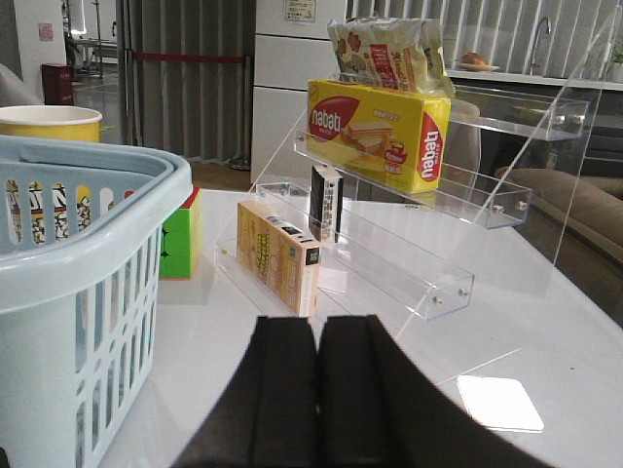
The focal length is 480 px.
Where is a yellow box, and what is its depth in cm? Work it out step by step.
Pixel: (382, 134)
Opposite edges: (368, 176), (381, 89)
Size in the image = √((381 - 368)² + (176 - 89)²) = 88 px
Actual size ≈ 9.1 cm
Distance = focal length · actual size / size in the image = 480 · 9.1 / 88 = 49.6 cm
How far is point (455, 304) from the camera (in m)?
0.401
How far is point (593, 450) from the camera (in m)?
0.370
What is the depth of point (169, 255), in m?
0.559
